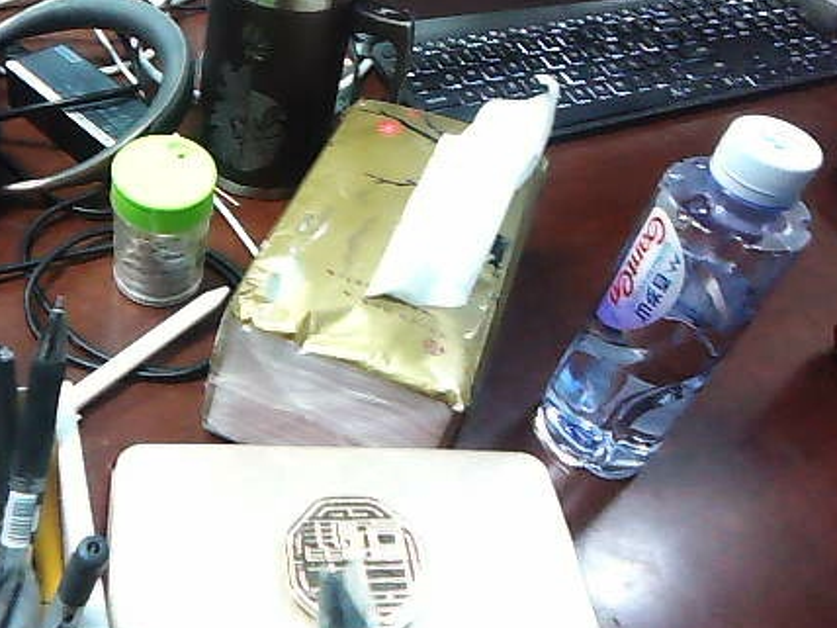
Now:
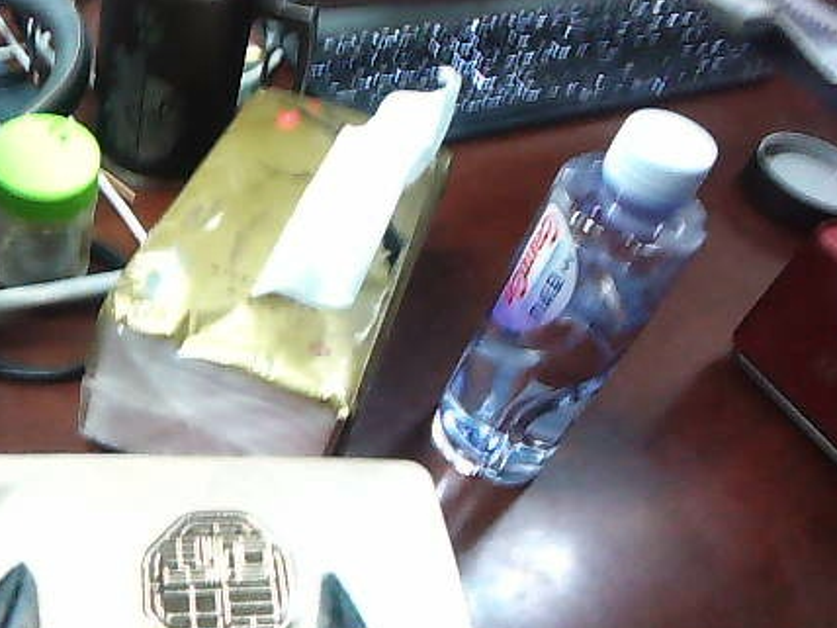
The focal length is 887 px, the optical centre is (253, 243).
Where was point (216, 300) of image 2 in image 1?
[332, 302]
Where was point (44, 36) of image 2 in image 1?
[146, 53]
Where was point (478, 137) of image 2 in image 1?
[570, 139]
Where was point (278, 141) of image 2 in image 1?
[382, 151]
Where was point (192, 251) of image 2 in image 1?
[308, 256]
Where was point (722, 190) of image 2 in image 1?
[820, 189]
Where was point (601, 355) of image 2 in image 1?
[705, 353]
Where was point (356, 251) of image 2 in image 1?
[467, 254]
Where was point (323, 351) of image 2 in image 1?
[437, 349]
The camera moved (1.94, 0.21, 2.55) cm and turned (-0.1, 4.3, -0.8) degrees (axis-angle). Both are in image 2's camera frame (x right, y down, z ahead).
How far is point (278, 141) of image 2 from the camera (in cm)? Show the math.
In image 1: (382, 151)
Lens distortion: small
With the camera's turn undone = (382, 151) rotated by (0.1, -4.3, 0.8) degrees = (316, 152)
Shift in x = 316 − 278 = 38 px
Pixels from centre = 316 − 253 = 63 px
Depth = (focal length × move right − pixels from centre × move ahead) / shift = (887 × 1.94 − 63 × 2.55) / 38 = (1720.78 − 160.65) / 38 = 1560.13 / 38 = 41.1 cm
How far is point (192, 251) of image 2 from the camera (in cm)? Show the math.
In image 1: (308, 256)
Lens distortion: small
With the camera's turn undone = (308, 256) rotated by (0.1, -4.3, 0.8) degrees = (241, 255)
Shift in x = 241 − 192 = 49 px
Pixels from centre = 241 − 253 = -12 px
Depth = (focal length × move right − pixels from centre × move ahead) / shift = (887 × 1.94 − (-12) × 2.55) / 49 = (1720.78 − (-30.6)) / 49 = 1751.38 / 49 = 35.7 cm
